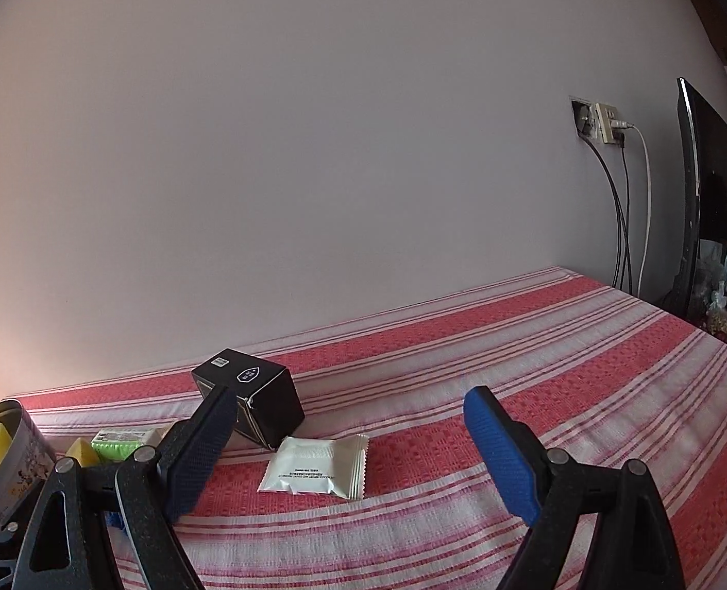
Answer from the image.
Operator: Which one is more in the foreground, point column 524, row 237 or point column 432, row 462? Format: JSON
Robot: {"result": "point column 432, row 462"}
Operator: Distance from camera: which is greater, point column 184, row 155 or point column 319, row 331? Format: JSON
Robot: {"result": "point column 319, row 331"}
Operator: For this image, determine the depth of point column 488, row 215. Give it in inches. Format: JSON
Robot: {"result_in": 17.2}
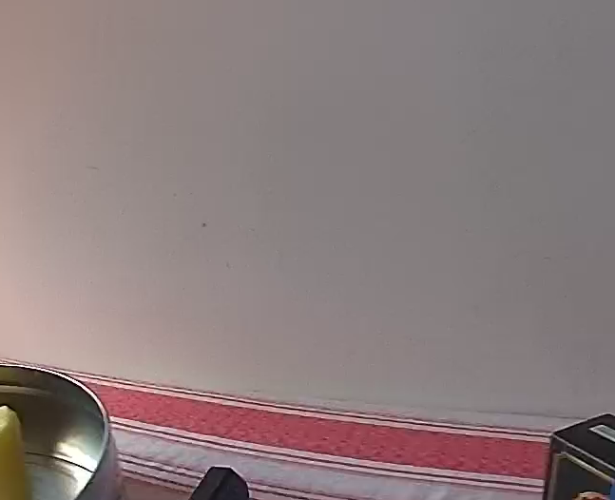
Operator: Which one is more in the foreground, point column 76, row 281 or point column 529, row 106? Format: JSON
Robot: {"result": "point column 529, row 106"}
Operator: Distance from camera: which is greater, point column 603, row 122 or point column 146, row 22? Format: JSON
Robot: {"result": "point column 146, row 22"}
Operator: For this image, determine the depth of point column 344, row 216. Give it in inches. Format: JSON
Robot: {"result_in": 16.8}
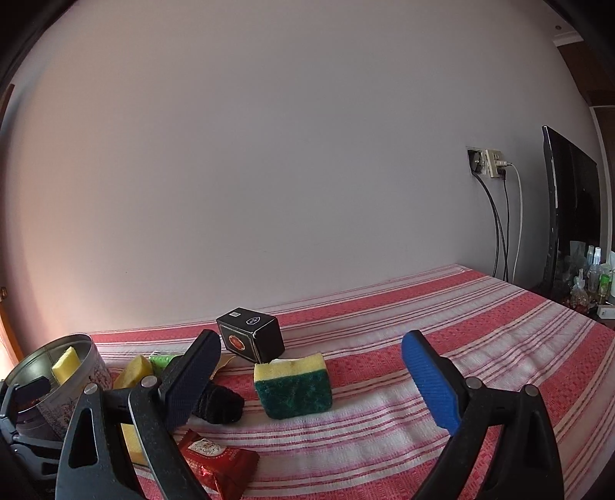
Operator: Which one is more in the foreground, point column 279, row 355 or point column 454, row 249? Format: JSON
Robot: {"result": "point column 279, row 355"}
Operator: Distance from camera: which is greater, point column 351, row 110 or point column 391, row 439? Format: JSON
Robot: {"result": "point column 351, row 110"}
Operator: For this image, determine the depth of point column 305, row 346. Give it in inches. Format: JSON
Robot: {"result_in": 13.2}
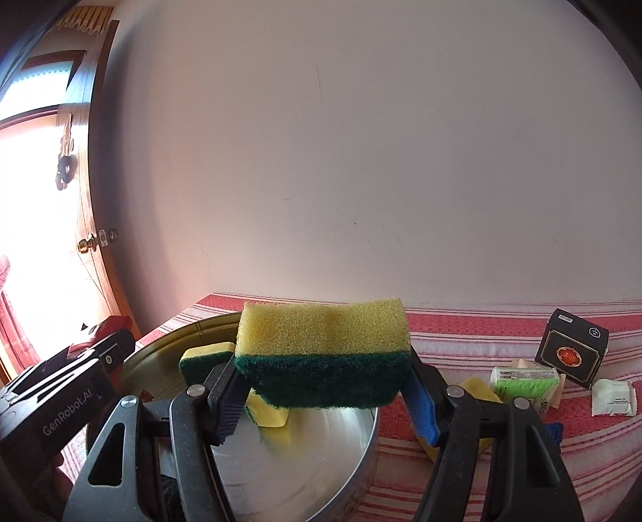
Operator: Which one is more in the foreground, point column 397, row 259 or point column 227, row 403? Format: JSON
Robot: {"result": "point column 227, row 403"}
Operator: Distance from camera: which is greater, point column 421, row 101 or point column 271, row 100? Format: JSON
Robot: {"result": "point column 271, row 100"}
Operator: For this image, determine the depth of point column 382, row 124. Give it in inches. Format: JSON
Robot: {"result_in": 12.1}
